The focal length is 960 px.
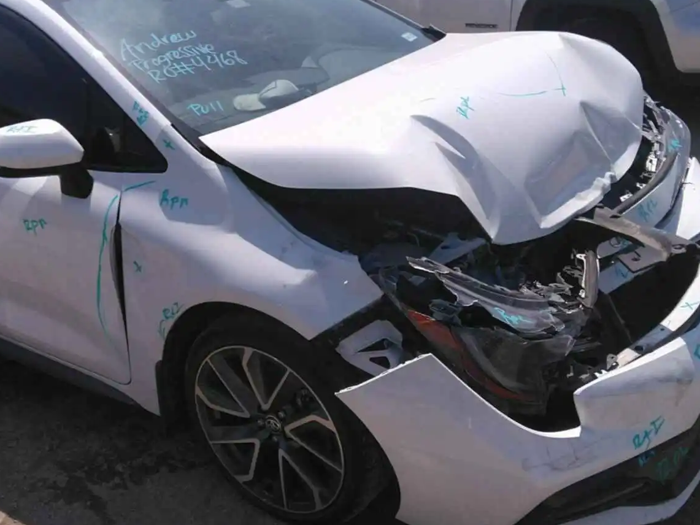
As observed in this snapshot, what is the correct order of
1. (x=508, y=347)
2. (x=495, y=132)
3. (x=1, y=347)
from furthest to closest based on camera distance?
1. (x=1, y=347)
2. (x=495, y=132)
3. (x=508, y=347)

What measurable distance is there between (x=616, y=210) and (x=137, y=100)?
156cm

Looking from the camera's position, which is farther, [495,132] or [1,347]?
[1,347]

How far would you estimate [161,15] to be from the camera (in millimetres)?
3412

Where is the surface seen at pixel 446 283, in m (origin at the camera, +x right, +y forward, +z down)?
(0.26, 2.59, 0.06)

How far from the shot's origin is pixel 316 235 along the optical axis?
2765 mm

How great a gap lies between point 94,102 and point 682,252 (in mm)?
1914

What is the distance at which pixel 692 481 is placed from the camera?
9.01 ft

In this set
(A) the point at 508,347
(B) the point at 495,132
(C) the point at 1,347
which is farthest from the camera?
(C) the point at 1,347

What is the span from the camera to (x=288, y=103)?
323 cm

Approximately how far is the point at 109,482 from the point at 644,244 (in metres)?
1.95

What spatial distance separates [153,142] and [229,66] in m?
0.51

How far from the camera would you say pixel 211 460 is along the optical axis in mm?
3364

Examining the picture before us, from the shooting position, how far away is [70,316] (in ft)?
10.7

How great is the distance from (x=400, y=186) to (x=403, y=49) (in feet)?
4.43

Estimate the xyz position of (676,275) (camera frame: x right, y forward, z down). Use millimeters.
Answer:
(1025, 3097, 41)

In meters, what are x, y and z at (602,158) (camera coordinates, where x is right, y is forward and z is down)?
(0.82, 3.17, -0.34)

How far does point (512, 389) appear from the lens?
2.54 metres

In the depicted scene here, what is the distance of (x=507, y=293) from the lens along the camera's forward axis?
263 centimetres

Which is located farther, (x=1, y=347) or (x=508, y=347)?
(x=1, y=347)

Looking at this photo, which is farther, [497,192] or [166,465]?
[166,465]

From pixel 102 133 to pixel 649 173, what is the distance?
191 centimetres

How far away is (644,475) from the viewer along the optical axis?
262 cm
